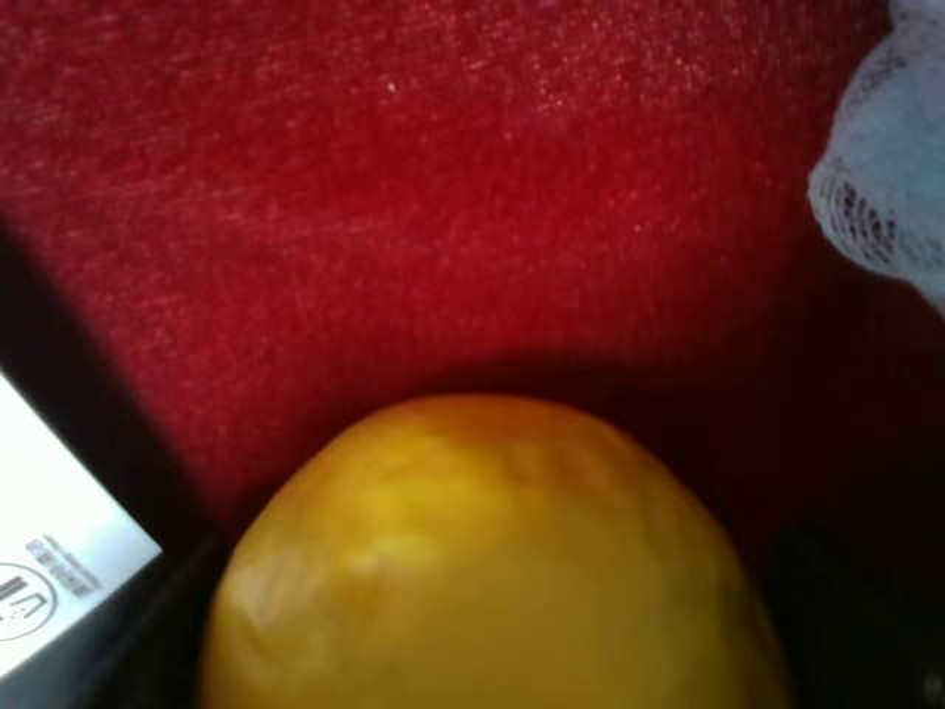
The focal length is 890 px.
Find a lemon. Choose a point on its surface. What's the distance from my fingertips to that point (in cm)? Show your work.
Where the fingertips would meet: pixel (505, 578), depth ≈ 12.4 cm
Lemon: pixel (488, 562), depth ≈ 8.2 cm
Ahead = object depth - fingertip depth = 8.2 - 12.4 = -4.2 cm
Right of the fingertips ≈ -0.3 cm
Down from the fingertips ≈ -1.2 cm
Straight-line distance = √(ahead² + right² + down²) = √((-4.2)² + (-0.3)² + (-1.2)²) = 4.4 cm
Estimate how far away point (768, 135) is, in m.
0.106
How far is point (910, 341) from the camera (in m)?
0.120
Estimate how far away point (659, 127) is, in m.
0.105
